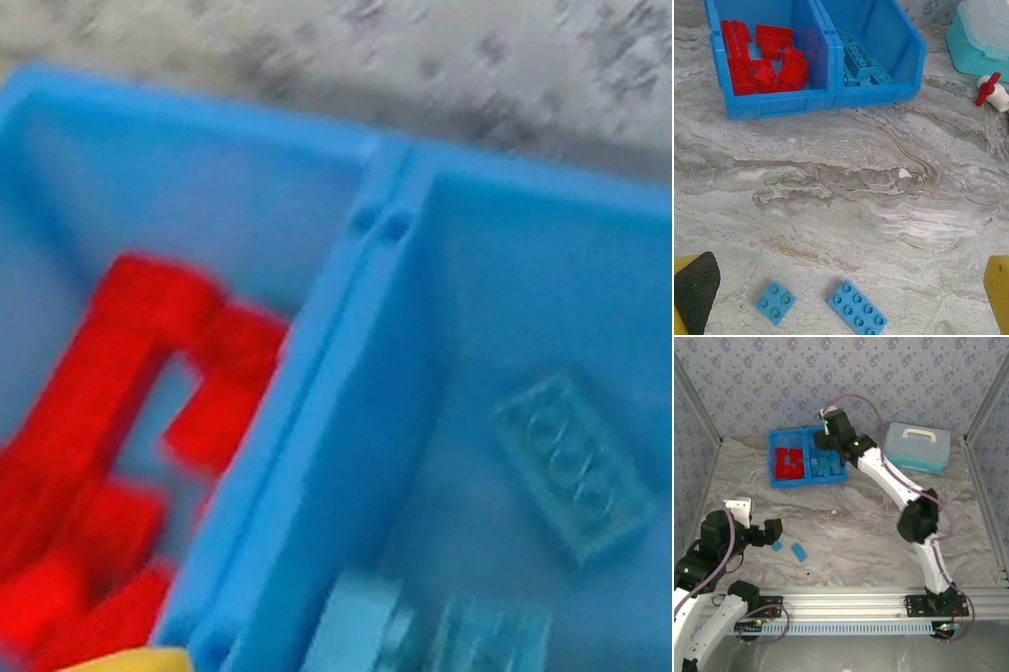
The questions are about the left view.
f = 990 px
> Range to the light blue legos at pixel (574, 463)?
a. 79.0 centimeters
b. 37.3 centimeters
b
> Estimate the physical length of the light blue legos at pixel (574, 463) from the picture.
a. 14.1 centimeters
b. 6.8 centimeters
b
